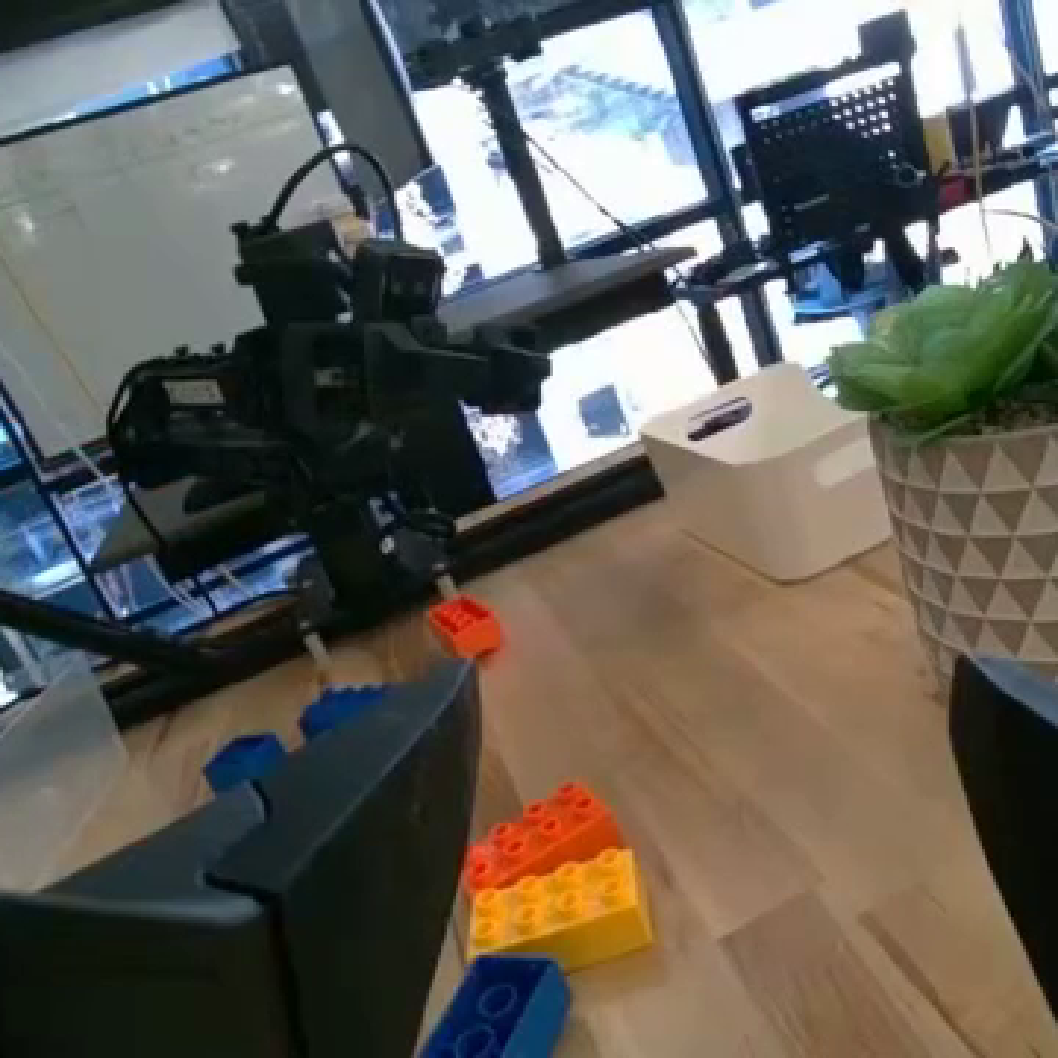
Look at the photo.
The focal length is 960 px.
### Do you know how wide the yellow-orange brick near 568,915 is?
1.3 inches.

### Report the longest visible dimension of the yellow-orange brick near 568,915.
2.5 inches.

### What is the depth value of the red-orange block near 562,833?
15.1 inches.

